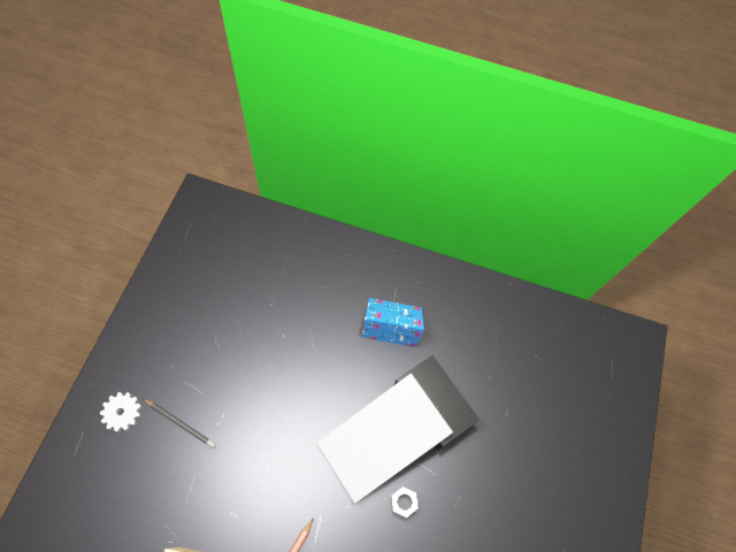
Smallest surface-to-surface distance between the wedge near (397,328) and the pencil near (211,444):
25.1 centimeters
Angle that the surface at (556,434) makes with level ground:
0°
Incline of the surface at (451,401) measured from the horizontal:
0°
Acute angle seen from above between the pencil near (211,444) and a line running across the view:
31°
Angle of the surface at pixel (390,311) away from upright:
37°
